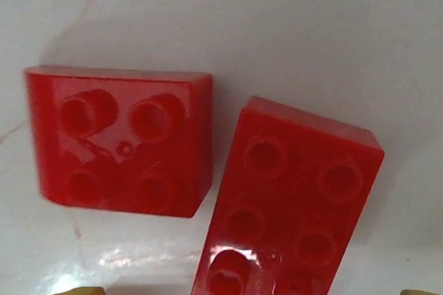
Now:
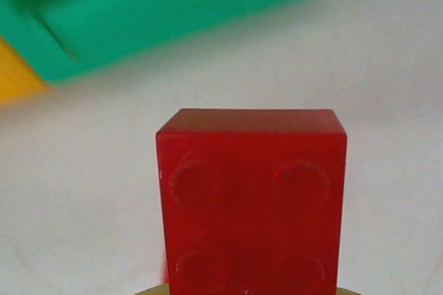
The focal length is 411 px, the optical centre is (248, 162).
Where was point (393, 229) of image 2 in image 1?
out of view
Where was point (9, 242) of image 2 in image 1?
out of view
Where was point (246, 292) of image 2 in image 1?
moved
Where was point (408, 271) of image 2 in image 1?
out of view
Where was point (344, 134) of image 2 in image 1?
moved
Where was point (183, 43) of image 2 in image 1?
out of view
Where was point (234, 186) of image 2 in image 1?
moved
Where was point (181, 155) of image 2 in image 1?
moved
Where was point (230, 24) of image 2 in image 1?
out of view
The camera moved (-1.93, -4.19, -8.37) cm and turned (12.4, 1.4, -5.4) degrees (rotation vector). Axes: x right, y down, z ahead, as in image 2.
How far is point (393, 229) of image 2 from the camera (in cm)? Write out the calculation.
Same point in image 1: out of view, so can't triangulate
Estimated depth ≈ 18.0 cm
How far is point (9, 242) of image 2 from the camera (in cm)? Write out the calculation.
Same point in image 1: out of view, so can't triangulate
Estimated depth ≈ 20.6 cm
